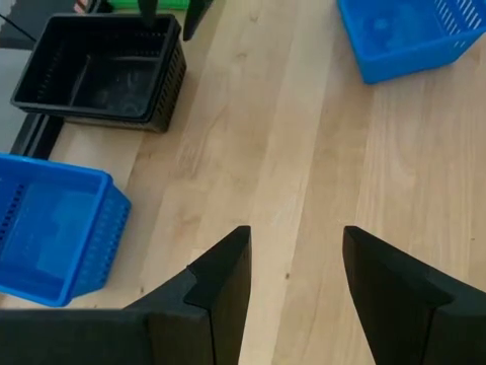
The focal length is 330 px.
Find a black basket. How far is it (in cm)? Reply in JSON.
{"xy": [105, 70], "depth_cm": 38.9}
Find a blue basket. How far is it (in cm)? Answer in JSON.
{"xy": [33, 226], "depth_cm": 34.3}
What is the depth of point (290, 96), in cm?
33.9
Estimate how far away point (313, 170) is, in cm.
31.0
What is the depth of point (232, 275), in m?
0.074
